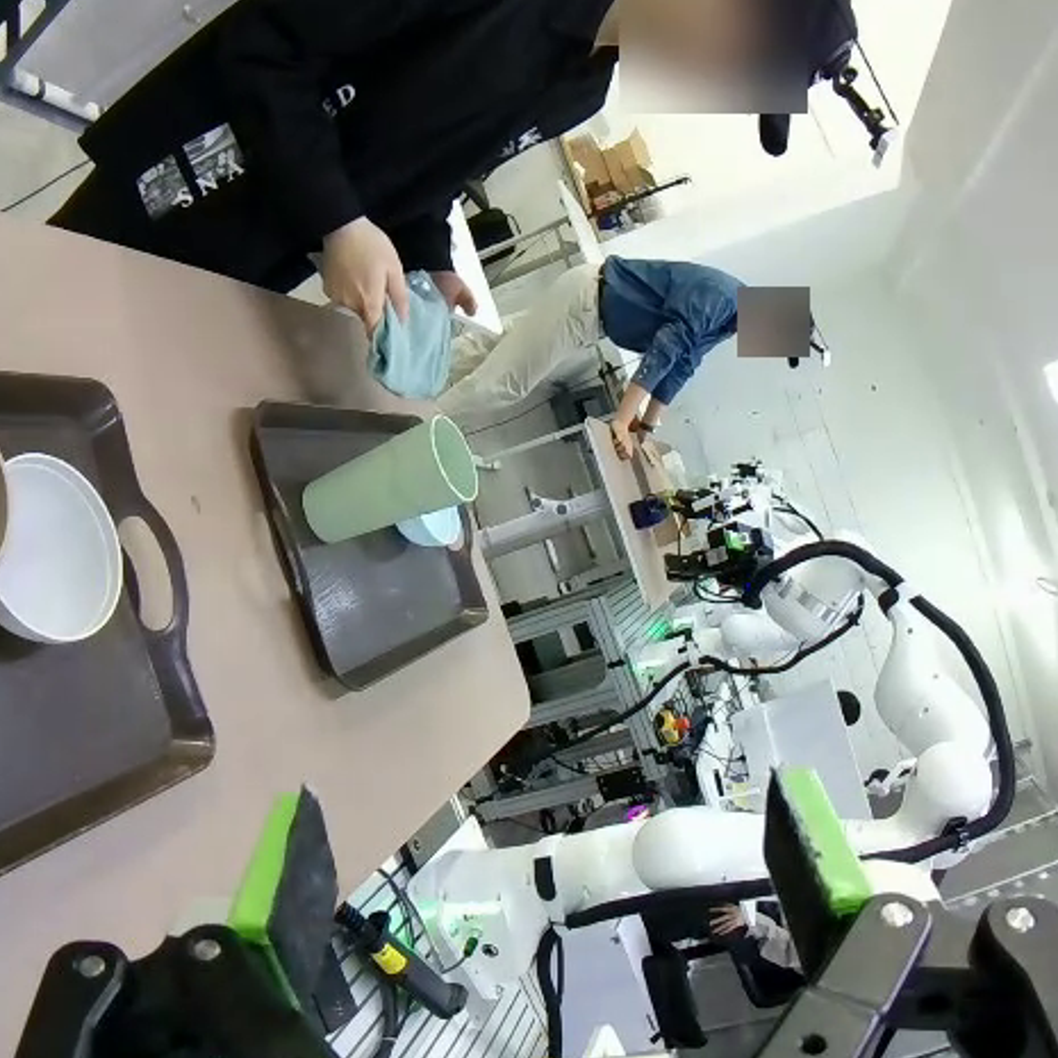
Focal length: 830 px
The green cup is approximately 7.0 cm in width.
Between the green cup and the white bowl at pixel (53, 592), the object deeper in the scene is the green cup.
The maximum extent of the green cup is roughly 17.5 cm.
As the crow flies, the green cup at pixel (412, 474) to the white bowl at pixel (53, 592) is 35.4 cm.
